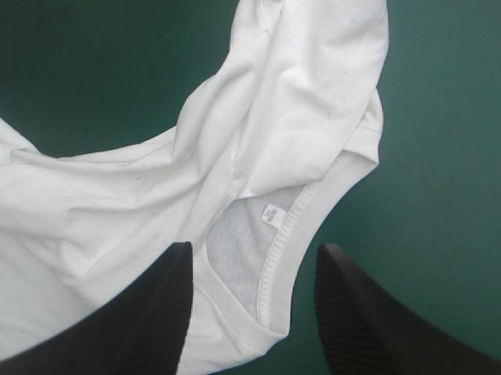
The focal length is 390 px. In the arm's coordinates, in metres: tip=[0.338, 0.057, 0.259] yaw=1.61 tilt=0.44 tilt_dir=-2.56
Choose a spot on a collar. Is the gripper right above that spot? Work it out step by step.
Collar: pixel (290, 234)
Spot straight below the gripper: (304, 215)
Gap right in the picture ≈ -0.011 m
Gap up in the picture ≈ -0.016 m
Picture right, in the arm's axes = (cos(yaw), sin(yaw)) = (cos(1.61), sin(1.61)) = (-0.039, 0.999)
Picture up, in the arm's axes = (-sin(yaw), cos(yaw)) = (-0.999, -0.039)
Move = gap right × picture right + gap up × picture up = -0.011 × (-0.039, 0.999) + (-0.016) × (-0.999, -0.039) = (0.016, -0.010) m
Goal = tip + move = (0.338, 0.057) + (0.016, -0.010) = (0.354, 0.047) m
Length of the move = √(0.016² + (-0.010)²) = 0.019 m
Lined up (within 0.02 m)? 0.019 < 0.02, so yes
